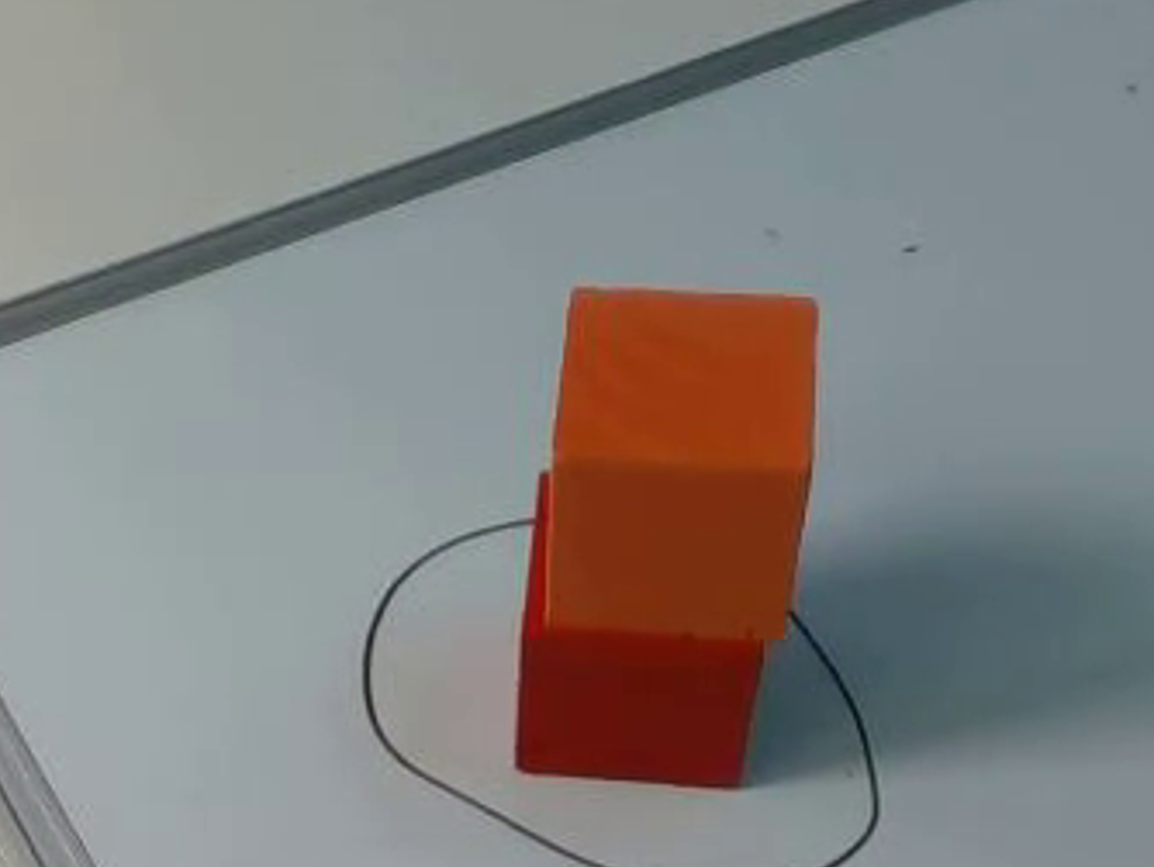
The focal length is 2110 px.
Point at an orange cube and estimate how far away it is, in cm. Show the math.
Position in the image: (692, 388)
Edge pixels: (670, 634), (693, 293)
Apparent span = √((693 - 670)² + (634 - 293)²) = 342 px
True span ≈ 6.9 cm
Depth = focal length × true span / apparent span = 2110 × 6.9 / 342 = 42.6 cm
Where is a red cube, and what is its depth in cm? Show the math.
Position in the image: (613, 706)
Edge pixels: (522, 623), (760, 645)
Apparent span = √((760 - 522)² + (645 - 623)²) = 239 px
True span ≈ 4.9 cm
Depth = focal length × true span / apparent span = 2110 × 4.9 / 239 = 43.3 cm
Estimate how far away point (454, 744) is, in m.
0.486
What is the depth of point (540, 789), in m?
0.476
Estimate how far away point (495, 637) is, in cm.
50.7
